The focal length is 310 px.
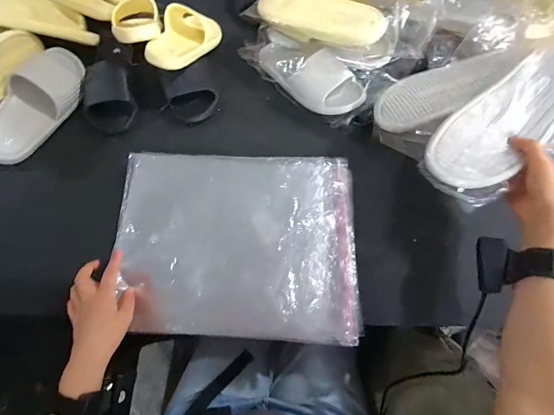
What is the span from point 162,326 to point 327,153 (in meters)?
0.420

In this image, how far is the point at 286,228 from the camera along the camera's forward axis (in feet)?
1.698

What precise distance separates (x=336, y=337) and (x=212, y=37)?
24.11 inches

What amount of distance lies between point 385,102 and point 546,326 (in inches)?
15.10

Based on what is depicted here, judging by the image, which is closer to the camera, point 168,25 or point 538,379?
point 538,379

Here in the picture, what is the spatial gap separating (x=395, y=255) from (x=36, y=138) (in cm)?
70.6

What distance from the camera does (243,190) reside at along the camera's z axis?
0.541m

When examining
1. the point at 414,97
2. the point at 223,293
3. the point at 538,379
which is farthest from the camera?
the point at 414,97

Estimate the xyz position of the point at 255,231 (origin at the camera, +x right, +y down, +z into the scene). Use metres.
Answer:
(-0.036, 0.039, 0.517)

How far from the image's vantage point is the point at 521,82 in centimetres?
44.7

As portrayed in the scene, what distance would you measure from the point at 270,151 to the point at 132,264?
0.331m

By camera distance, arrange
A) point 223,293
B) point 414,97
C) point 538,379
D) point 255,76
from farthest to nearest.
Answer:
point 255,76 → point 414,97 → point 223,293 → point 538,379

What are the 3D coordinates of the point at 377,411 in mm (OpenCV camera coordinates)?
(186, 380, 590)

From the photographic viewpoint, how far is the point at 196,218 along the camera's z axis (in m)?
0.522

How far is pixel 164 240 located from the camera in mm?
513

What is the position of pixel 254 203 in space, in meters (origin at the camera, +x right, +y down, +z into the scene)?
(-0.038, -0.006, 0.534)

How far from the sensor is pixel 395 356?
1.995 feet

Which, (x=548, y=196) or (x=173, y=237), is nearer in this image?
(x=548, y=196)

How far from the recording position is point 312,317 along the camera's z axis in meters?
0.468

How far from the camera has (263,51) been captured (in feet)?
2.237

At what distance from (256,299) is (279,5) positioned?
564 mm

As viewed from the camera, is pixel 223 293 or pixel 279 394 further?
pixel 279 394

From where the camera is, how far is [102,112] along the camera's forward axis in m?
0.620
